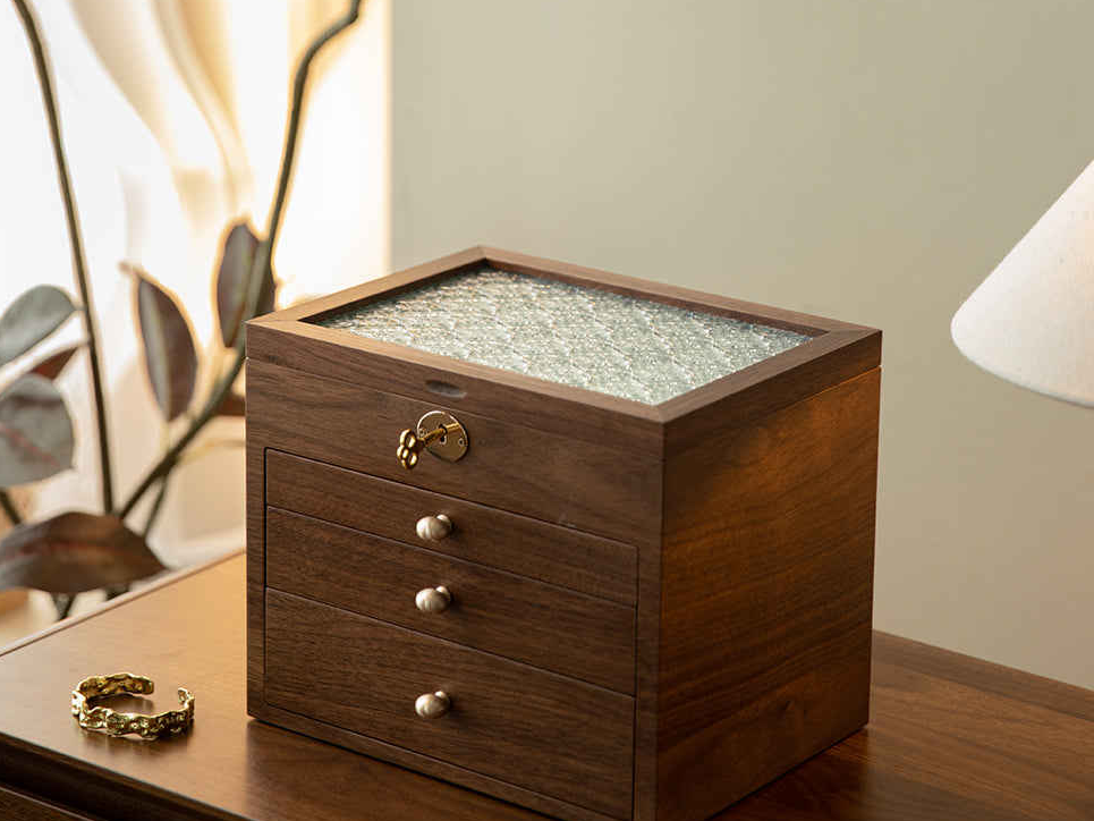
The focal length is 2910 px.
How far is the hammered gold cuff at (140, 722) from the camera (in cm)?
146.3
